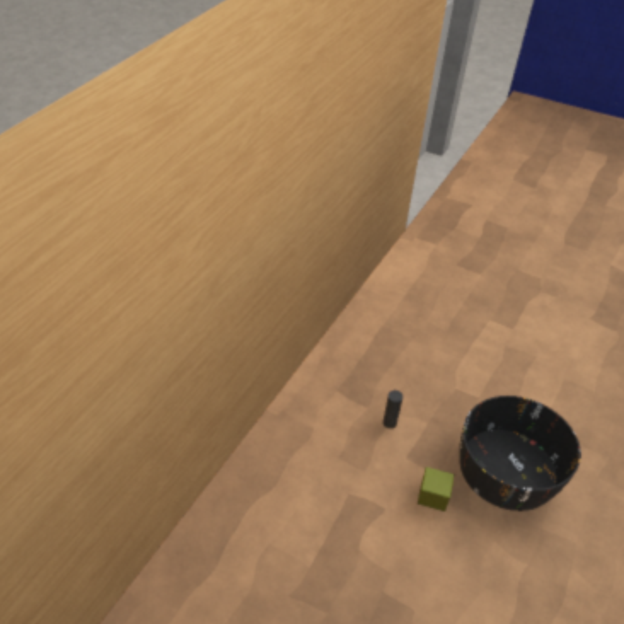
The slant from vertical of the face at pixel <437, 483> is 89°.
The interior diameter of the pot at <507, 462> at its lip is 15.4 centimeters.
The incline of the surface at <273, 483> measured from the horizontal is 0°.
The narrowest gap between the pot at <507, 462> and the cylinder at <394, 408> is 9.2 centimeters.
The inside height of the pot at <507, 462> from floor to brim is 7.0 centimeters.
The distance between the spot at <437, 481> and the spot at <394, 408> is 12.6 centimeters.
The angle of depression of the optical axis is 44°.
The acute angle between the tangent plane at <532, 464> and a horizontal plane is 0°.
